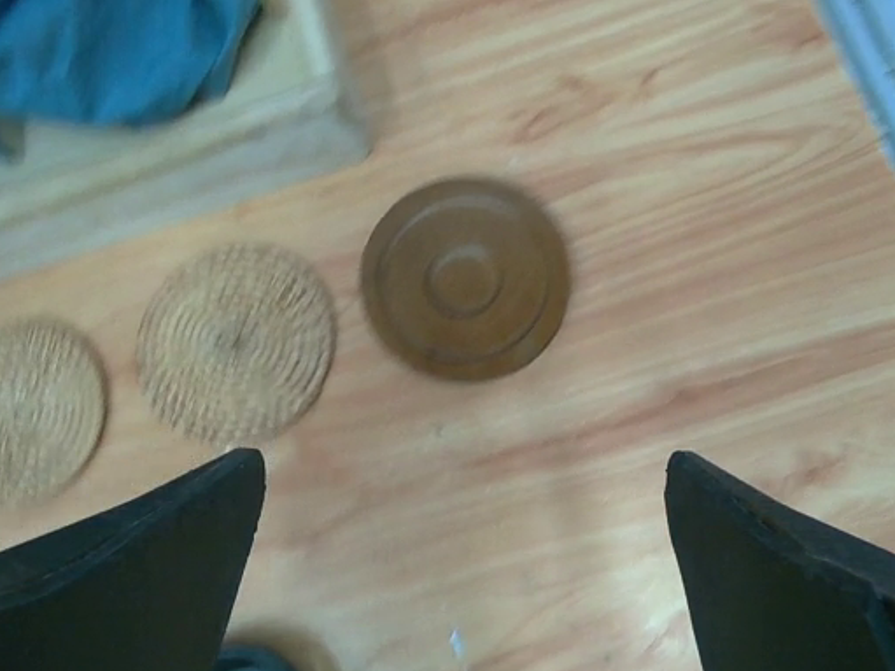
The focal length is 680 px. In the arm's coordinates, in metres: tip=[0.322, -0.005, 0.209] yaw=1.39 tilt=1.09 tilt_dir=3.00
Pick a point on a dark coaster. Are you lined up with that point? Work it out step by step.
Dark coaster: at (466, 267)
Spot straight below the gripper: (509, 505)
Offset right in the image: about -0.020 m
Offset up in the image: about 0.121 m
Image right, in the arm's axes = (cos(yaw), sin(yaw)) = (cos(1.39), sin(1.39)) = (0.180, 0.984)
Image up, in the arm's axes = (-sin(yaw), cos(yaw)) = (-0.984, 0.180)
Move = offset right * image right + offset up * image up = -0.020 * (0.180, 0.984) + 0.121 * (-0.984, 0.180) = (-0.123, 0.002) m
Goal = tip + move = (0.322, -0.005) + (-0.123, 0.002) = (0.199, -0.003) m
Distance to move = sqrt((-0.123)^2 + 0.002^2) = 0.123 m
Lined up (within 0.02 m)? 0.123 >= 0.02, so no
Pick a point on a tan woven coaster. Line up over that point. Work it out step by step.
Tan woven coaster: at (237, 337)
Spot straight below the gripper: (509, 505)
Offset right in the image: about -0.142 m
Offset up in the image: about 0.088 m
Image right, in the arm's axes = (cos(yaw), sin(yaw)) = (cos(1.39), sin(1.39)) = (0.180, 0.984)
Image up, in the arm's axes = (-sin(yaw), cos(yaw)) = (-0.984, 0.180)
Move = offset right * image right + offset up * image up = -0.142 * (0.180, 0.984) + 0.088 * (-0.984, 0.180) = (-0.112, -0.124) m
Goal = tip + move = (0.322, -0.005) + (-0.112, -0.124) = (0.210, -0.129) m
Distance to move = sqrt((-0.112)^2 + (-0.124)^2) = 0.167 m
Lined up already (within 0.02 m)? 0.167 >= 0.02, so no
